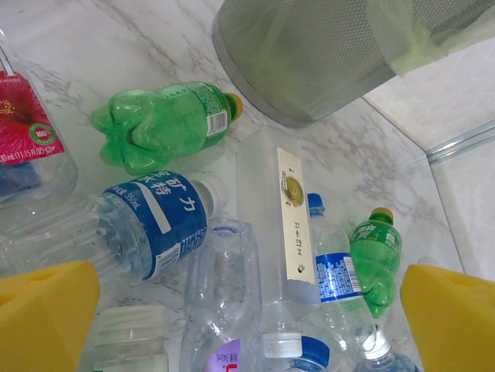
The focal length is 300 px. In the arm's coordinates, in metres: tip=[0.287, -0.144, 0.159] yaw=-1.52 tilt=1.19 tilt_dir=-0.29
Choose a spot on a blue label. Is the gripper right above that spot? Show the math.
Blue label: at (165, 203)
Going straight down, the gripper lands at: (122, 315)
Gap right in the picture ~ 0.003 m
Gap up in the picture ~ 0.061 m
Picture right, in the arm's axes = (cos(yaw), sin(yaw)) = (cos(-1.52), sin(-1.52)) = (0.051, -0.999)
Picture up, in the arm's axes = (-sin(yaw), cos(yaw)) = (0.999, 0.051)
Move = gap right * picture right + gap up * picture up = 0.003 * (0.051, -0.999) + 0.061 * (0.999, 0.051) = (0.061, 0.000) m
New position = tip + move = (0.287, -0.144) + (0.061, 0.000) = (0.348, -0.144) m
Distance to move = sqrt(0.061**2 + 0.000**2) = 0.061 m
Lined up (within 0.02 m)? 0.061 >= 0.02, so no
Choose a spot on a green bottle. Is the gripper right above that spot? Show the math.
Green bottle: at (158, 125)
Going straight down, the gripper lands at: (122, 315)
Gap right in the picture ~ -0.010 m (measured in the arm's xy plane; from this camera angle, the point appears right of the landing spot)
Gap up in the picture ~ 0.119 m
Picture right, in the arm's axes = (cos(yaw), sin(yaw)) = (cos(-1.52), sin(-1.52)) = (0.051, -0.999)
Picture up, in the arm's axes = (-sin(yaw), cos(yaw)) = (0.999, 0.051)
Move = gap right * picture right + gap up * picture up = -0.010 * (0.051, -0.999) + 0.119 * (0.999, 0.051) = (0.118, 0.016) m
New position = tip + move = (0.287, -0.144) + (0.118, 0.016) = (0.405, -0.128) m
Distance to move = sqrt(0.118**2 + 0.016**2) = 0.119 m
Lined up (within 0.02 m)? 0.119 >= 0.02, so no
